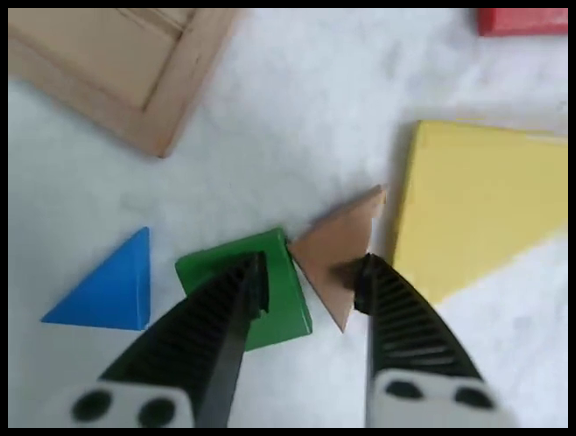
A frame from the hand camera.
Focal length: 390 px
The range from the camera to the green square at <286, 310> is 12.4 centimetres.
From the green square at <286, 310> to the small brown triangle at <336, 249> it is 2.6 centimetres.
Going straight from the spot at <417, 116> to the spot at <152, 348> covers 9.3 centimetres.
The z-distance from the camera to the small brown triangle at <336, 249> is 11.7 centimetres.
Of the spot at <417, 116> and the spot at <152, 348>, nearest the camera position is the spot at <152, 348>.
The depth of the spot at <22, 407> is 14.5 centimetres.
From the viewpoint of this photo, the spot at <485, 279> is 12.4 centimetres away.
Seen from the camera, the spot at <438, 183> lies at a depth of 11.2 centimetres.
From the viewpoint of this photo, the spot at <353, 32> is 11.0 centimetres away.
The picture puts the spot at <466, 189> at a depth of 11.2 centimetres.
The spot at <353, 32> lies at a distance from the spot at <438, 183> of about 4.9 centimetres.
